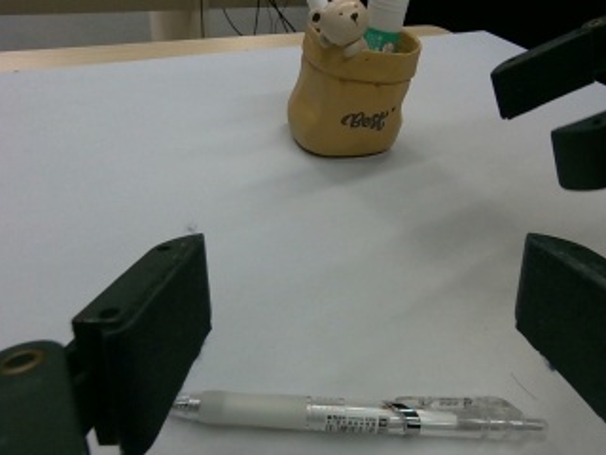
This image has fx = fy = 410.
Question: Estimate how far from the lens the white grip @ (254, 410) is. Answer in centimetres.
Answer: 15.2 cm

Question: Depth to the spot at (356, 332), please. Answer in centimetres.
Answer: 18.8 cm

Question: What depth does the camera see the spot at (305, 50) at in centimetres?
Answer: 26.7 cm

Question: Do you think the spot at (427, 57) or the spot at (182, 338) is closer to the camera?
Answer: The spot at (182, 338)

Question: how far is the white grip @ (254, 410) from the spot at (182, 338) in real life
Answer in centimetres.
Answer: 8.1 cm

Question: From where this photo was taken, how far away is the spot at (565, 198) in centimetres?
Answer: 29.3 cm

